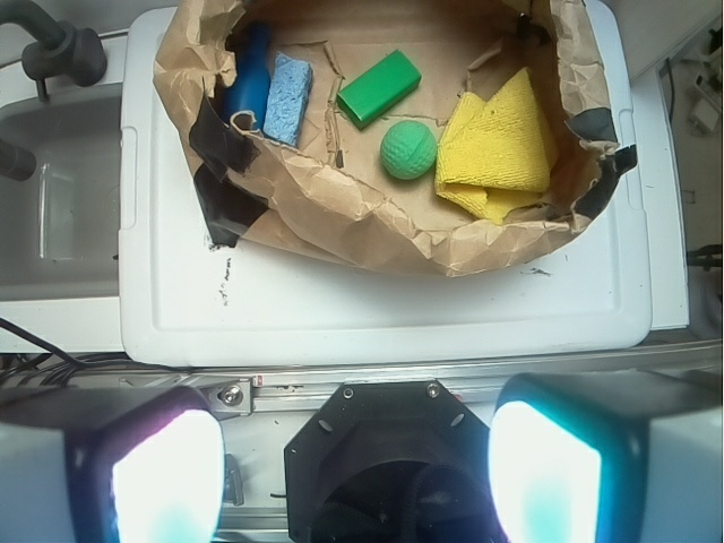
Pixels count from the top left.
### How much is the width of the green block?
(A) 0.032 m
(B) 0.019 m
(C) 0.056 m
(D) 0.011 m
(A) 0.032 m

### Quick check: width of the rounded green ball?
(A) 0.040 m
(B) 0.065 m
(A) 0.040 m

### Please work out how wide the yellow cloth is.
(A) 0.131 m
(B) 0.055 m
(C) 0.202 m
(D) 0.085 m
(D) 0.085 m

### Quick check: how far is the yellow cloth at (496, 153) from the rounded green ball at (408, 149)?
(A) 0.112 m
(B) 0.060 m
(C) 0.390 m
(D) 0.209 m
(B) 0.060 m

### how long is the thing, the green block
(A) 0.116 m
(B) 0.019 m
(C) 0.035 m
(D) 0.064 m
(D) 0.064 m

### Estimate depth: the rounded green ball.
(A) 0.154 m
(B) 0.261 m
(B) 0.261 m

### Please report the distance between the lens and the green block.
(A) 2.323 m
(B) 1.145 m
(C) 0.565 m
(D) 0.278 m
(D) 0.278 m

